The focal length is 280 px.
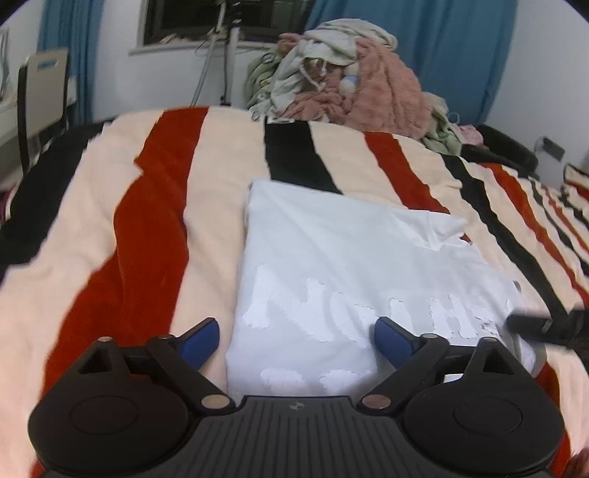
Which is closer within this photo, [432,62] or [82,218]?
[82,218]

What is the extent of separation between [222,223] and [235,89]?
4.442 feet

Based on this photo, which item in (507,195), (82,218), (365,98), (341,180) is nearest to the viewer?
(82,218)

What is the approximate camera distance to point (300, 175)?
1.175ft

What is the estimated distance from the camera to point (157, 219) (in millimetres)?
218

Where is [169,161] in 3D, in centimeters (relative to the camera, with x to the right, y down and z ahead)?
(-17.5, -12.9, 32.4)

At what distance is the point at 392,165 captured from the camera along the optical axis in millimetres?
457

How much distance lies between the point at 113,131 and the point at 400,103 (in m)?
1.025

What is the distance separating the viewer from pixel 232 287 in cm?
19.6

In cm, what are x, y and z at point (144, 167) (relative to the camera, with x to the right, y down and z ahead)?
(-19.7, -11.5, 29.7)

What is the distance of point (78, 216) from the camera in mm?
215

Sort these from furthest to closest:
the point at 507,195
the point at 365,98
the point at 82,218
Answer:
1. the point at 365,98
2. the point at 507,195
3. the point at 82,218

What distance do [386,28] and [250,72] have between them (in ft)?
2.785

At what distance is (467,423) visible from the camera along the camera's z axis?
0.150ft

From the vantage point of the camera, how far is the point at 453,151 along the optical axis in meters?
1.086

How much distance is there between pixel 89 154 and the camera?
27.3cm

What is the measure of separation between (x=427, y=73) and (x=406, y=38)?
26.9 cm

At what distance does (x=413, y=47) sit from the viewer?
1197 millimetres

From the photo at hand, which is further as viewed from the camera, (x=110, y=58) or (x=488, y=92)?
(x=488, y=92)

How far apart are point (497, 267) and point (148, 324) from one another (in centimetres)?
42.6

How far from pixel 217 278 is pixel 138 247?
7.0 centimetres

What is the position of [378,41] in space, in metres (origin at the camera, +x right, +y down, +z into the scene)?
(0.357, -0.964, 0.906)

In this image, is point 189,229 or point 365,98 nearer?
point 189,229
